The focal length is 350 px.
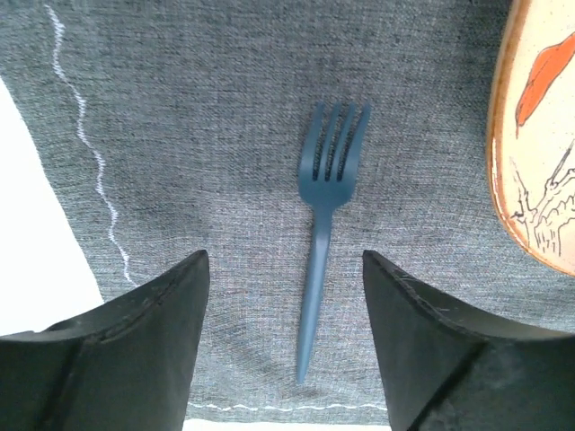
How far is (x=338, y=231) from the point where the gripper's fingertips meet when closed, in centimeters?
2.7

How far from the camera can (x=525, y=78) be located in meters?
0.102

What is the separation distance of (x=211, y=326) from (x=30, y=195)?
0.103m

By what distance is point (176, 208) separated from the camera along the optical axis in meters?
0.146

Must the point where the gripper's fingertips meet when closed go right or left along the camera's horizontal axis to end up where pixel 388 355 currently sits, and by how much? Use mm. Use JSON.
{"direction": "right", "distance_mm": 37}

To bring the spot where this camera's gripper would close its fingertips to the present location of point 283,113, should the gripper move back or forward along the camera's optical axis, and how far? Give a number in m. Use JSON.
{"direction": "back", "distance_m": 0.025}

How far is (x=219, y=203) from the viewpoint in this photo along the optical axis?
0.144m

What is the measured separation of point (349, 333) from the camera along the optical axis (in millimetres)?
194

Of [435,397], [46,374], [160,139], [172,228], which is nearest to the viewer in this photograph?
[46,374]

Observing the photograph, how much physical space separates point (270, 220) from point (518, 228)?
0.095 m

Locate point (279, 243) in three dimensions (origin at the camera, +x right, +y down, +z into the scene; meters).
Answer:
(-0.005, 0.012, 0.157)

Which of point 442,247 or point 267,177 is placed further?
point 442,247

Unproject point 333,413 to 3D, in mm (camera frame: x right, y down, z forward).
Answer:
(30, 138, 242)

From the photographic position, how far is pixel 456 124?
0.127 m

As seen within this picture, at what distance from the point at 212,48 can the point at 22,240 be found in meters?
0.121

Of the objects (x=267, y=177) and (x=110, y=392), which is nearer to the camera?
(x=110, y=392)

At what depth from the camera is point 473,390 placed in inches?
2.60

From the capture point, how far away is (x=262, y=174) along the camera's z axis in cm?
13.8

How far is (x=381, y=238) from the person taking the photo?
15.7 centimetres

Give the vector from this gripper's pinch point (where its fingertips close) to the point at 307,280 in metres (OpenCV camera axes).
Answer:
(0.011, 0.012, 0.019)

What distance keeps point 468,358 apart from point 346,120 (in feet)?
0.283

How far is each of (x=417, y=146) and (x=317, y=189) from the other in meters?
0.041

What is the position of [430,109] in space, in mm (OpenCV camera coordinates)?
(50, -38, 124)

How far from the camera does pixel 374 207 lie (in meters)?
0.148

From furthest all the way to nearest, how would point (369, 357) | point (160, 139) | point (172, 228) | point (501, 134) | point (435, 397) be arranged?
point (369, 357) → point (172, 228) → point (160, 139) → point (501, 134) → point (435, 397)

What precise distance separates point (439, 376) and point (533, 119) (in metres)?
0.088

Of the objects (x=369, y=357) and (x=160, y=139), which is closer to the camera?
(x=160, y=139)
